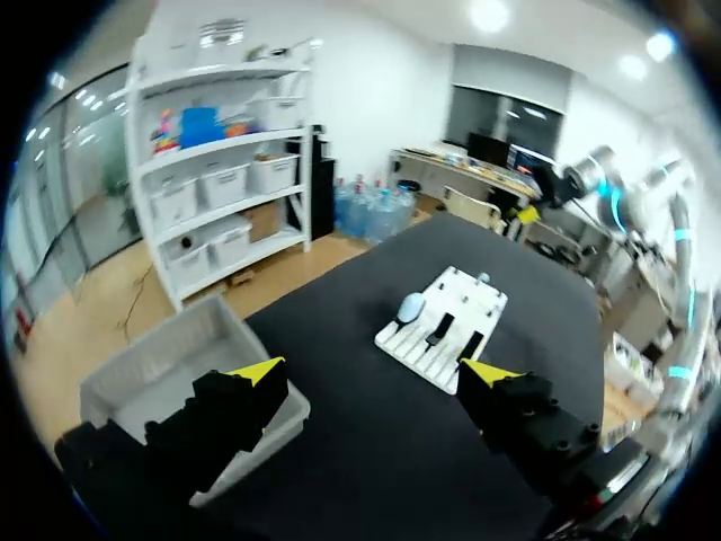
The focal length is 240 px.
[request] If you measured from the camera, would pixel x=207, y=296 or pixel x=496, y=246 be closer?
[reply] Pixel x=207, y=296.
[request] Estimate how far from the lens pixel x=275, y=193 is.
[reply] 141.0 centimetres.
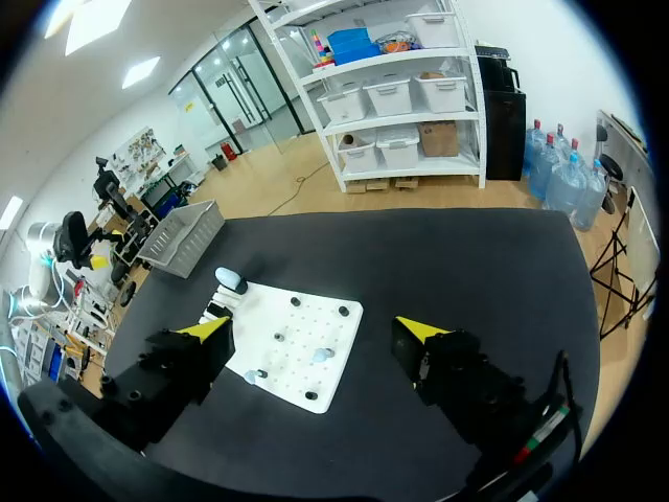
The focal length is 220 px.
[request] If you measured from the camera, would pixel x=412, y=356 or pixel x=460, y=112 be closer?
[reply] Pixel x=412, y=356.
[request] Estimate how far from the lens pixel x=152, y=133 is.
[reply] 303.9 centimetres.
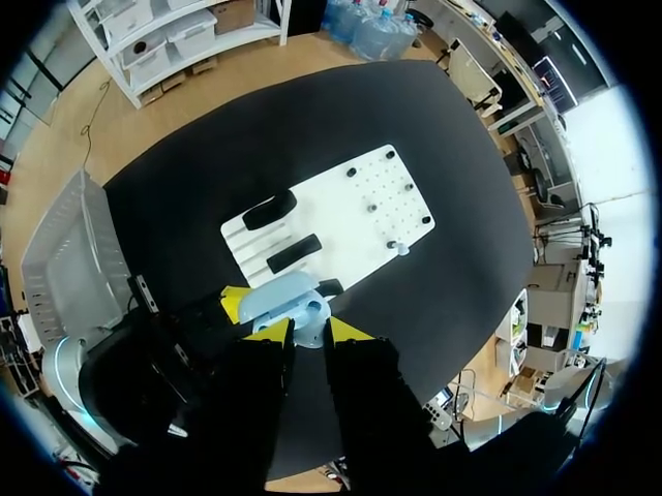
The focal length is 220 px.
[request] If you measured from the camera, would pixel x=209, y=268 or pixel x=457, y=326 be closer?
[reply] Pixel x=209, y=268.
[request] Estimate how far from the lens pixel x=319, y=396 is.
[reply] 27.8 centimetres.
